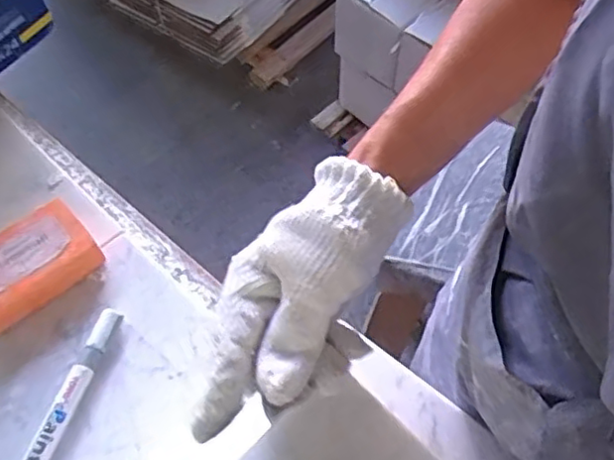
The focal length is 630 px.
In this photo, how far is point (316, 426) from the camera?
0.374 m

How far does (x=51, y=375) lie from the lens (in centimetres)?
48.5

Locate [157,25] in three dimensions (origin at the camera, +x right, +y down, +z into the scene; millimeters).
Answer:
(-400, -555, 1712)

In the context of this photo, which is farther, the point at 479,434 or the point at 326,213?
the point at 479,434

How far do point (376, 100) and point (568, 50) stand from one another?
1.289 meters

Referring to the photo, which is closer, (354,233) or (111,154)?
(354,233)

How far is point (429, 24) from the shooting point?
3.874ft

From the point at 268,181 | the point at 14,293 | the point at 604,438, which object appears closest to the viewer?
the point at 604,438

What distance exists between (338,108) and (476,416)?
1.146m

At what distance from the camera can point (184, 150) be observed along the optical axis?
1.657 m

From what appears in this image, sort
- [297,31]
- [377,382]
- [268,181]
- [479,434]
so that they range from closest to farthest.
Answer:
[479,434] → [377,382] → [268,181] → [297,31]

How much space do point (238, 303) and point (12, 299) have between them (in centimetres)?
24.4

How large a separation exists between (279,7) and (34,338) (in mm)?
1358

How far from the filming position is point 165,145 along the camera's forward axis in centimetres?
166.3

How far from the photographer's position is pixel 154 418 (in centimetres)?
46.7

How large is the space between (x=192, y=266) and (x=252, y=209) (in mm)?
946

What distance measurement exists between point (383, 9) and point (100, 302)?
868 mm

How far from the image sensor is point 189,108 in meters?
1.743

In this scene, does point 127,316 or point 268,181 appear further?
point 268,181

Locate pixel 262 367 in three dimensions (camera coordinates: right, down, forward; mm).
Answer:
(-20, 65, 316)

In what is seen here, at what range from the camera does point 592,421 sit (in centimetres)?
29.2

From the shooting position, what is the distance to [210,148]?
1.645 m

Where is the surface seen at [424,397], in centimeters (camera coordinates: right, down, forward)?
(7.6, 10.7, 41.0)
